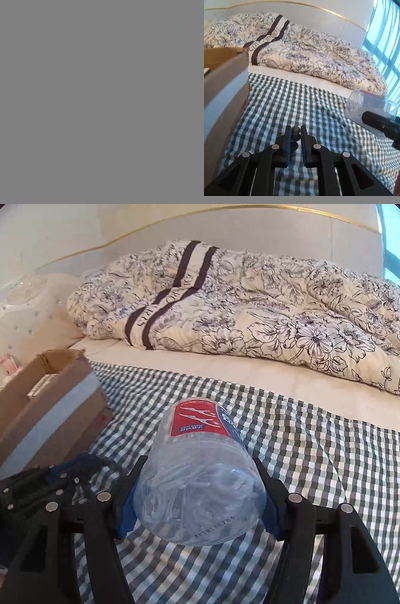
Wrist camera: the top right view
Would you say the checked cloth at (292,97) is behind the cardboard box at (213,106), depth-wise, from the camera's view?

yes

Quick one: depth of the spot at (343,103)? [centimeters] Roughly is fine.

34

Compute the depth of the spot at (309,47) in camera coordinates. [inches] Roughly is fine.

25

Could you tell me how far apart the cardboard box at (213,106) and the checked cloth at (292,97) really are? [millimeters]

243

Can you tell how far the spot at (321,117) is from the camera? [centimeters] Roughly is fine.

27

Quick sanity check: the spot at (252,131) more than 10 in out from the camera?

no

